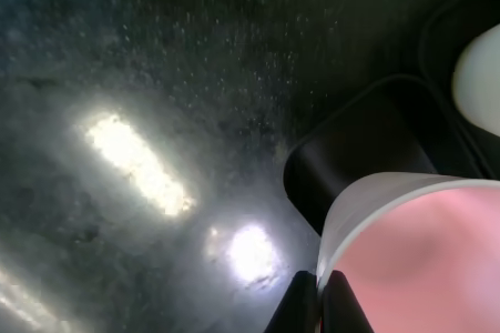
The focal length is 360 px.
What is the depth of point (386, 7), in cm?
21.4
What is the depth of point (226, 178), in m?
0.22
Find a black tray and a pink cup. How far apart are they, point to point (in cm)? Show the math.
Black tray: pixel (387, 133), depth ≈ 22.7 cm
Pink cup: pixel (470, 262), depth ≈ 14.4 cm
Offset across the image ≈ 6.5 cm
Depth offset = 22.7 - 14.4 = 8.3 cm
Straight-line distance = √(offset across the image² + depth offset²) = √(6.5² + 8.3²) = 10.5 cm
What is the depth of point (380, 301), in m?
0.15
